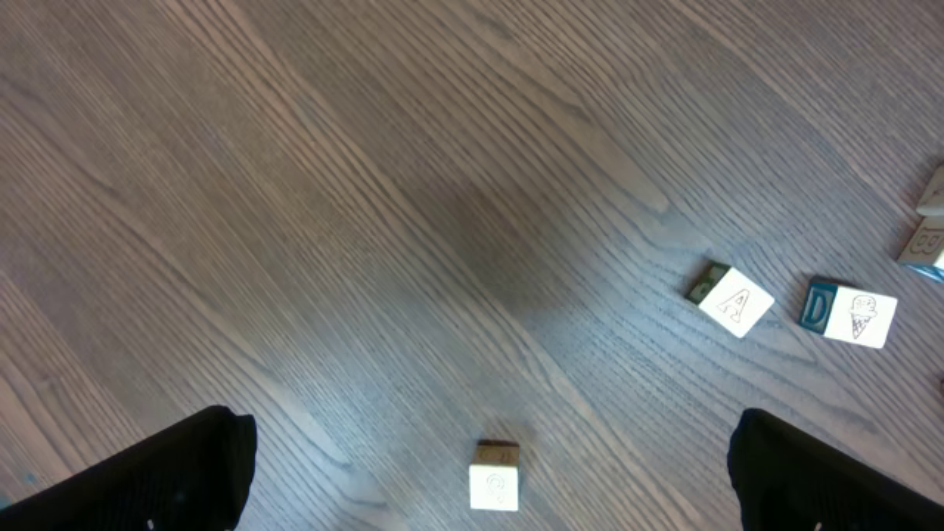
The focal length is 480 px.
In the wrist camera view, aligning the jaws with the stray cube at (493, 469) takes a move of 1 cm right and 18 cm down.
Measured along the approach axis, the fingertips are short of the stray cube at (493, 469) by 14 cm.
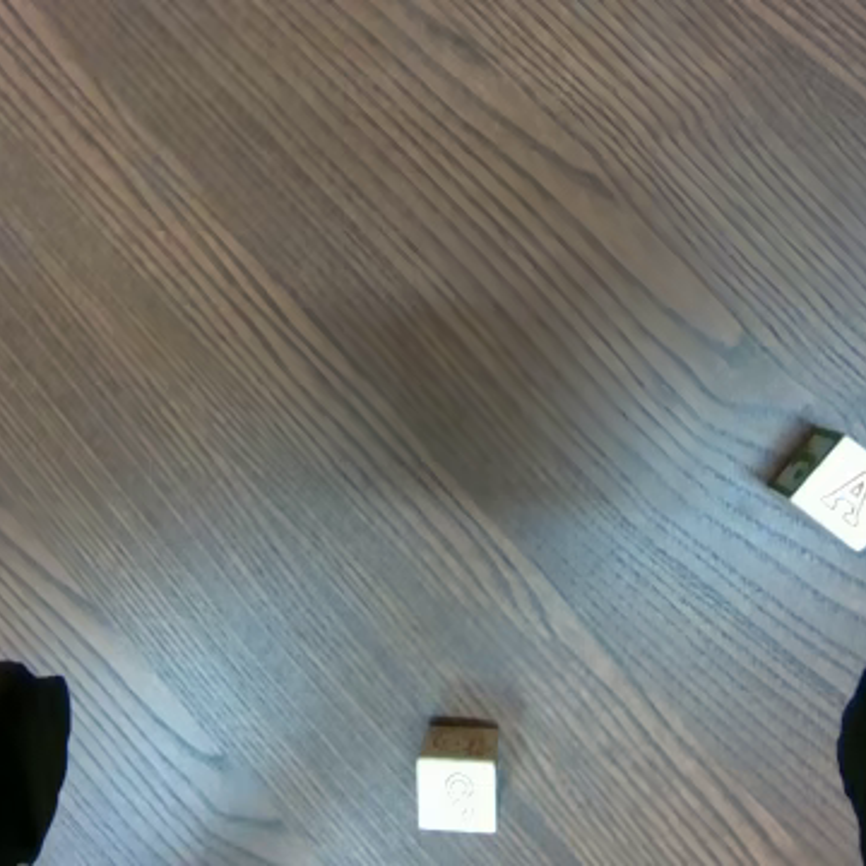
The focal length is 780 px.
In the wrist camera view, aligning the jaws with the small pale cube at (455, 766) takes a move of 1 cm right and 18 cm down.
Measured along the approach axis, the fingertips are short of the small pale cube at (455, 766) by 14 cm.
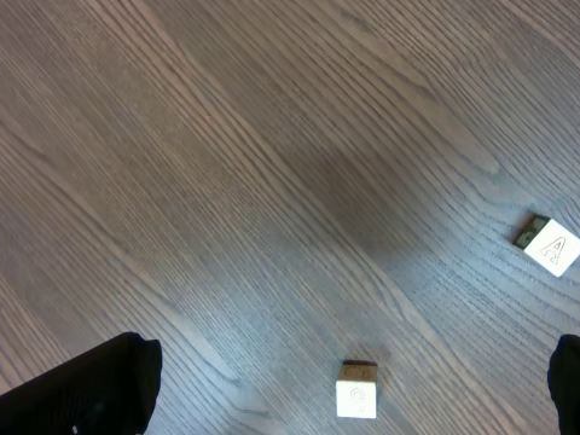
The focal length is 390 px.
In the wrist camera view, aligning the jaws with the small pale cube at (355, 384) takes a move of 1 cm right and 18 cm down.
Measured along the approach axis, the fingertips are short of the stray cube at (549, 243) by 17 cm.
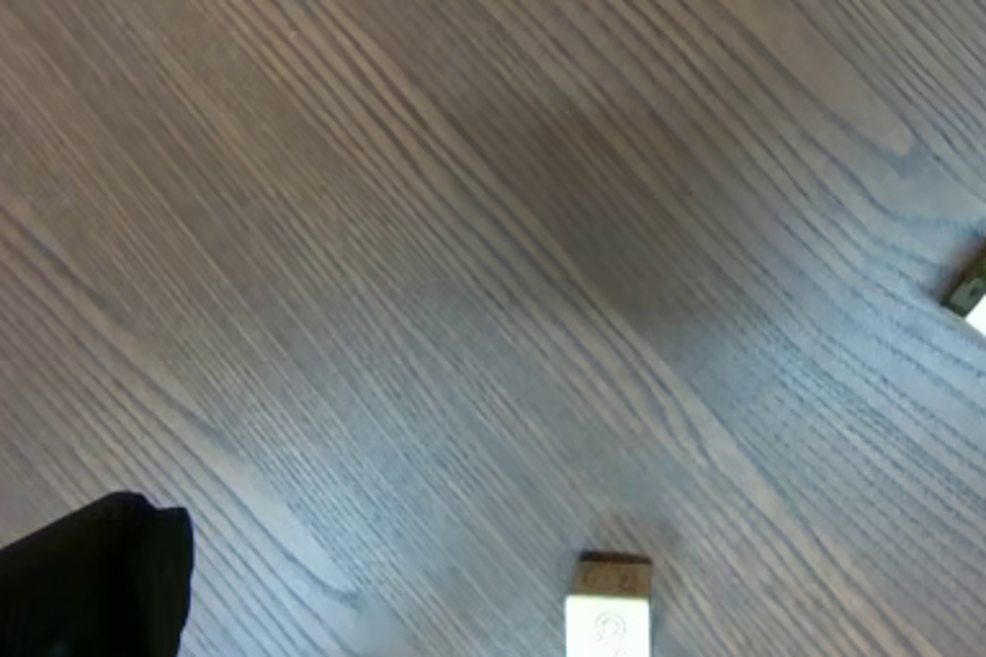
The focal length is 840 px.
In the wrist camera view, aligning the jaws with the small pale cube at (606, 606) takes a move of 1 cm right and 18 cm down.
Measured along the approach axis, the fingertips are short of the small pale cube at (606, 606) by 14 cm.
